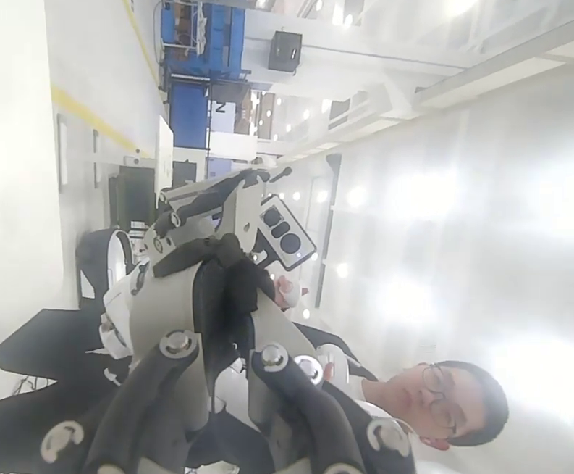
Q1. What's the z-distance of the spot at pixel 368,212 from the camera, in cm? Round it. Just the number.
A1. 690

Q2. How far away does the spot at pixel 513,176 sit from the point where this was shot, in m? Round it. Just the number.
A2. 5.22

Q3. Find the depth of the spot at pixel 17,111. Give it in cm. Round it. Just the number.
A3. 45

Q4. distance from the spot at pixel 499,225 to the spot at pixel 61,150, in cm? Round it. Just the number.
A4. 556

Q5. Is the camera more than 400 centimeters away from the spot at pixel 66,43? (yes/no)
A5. No

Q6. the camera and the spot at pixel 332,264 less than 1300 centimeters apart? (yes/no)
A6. Yes

